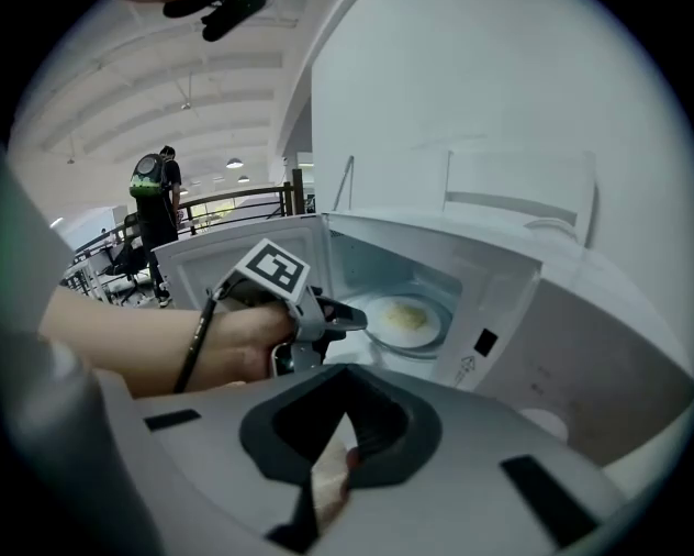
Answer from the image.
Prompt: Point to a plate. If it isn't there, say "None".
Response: (407, 319)

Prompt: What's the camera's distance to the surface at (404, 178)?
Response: 0.517 m

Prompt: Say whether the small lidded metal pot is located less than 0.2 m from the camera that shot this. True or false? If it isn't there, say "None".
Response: None

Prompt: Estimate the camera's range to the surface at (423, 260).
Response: 0.137 m

